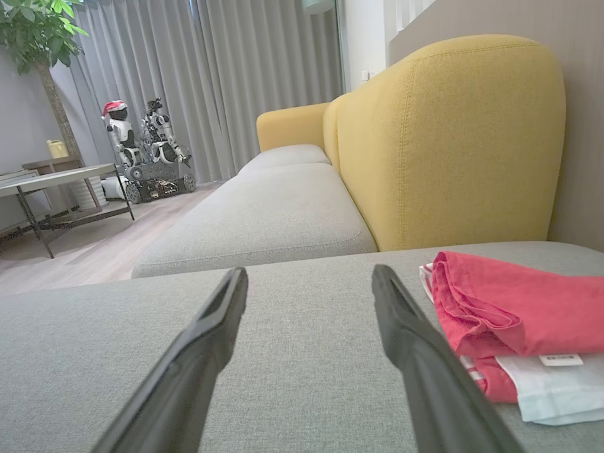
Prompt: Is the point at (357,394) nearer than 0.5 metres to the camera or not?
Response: yes

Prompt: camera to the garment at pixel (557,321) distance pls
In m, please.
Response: 0.22

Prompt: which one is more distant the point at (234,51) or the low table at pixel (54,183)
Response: point at (234,51)

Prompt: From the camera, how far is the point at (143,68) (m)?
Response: 3.51

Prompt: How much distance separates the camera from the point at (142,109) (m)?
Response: 3.63

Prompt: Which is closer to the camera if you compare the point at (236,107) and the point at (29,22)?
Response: point at (29,22)

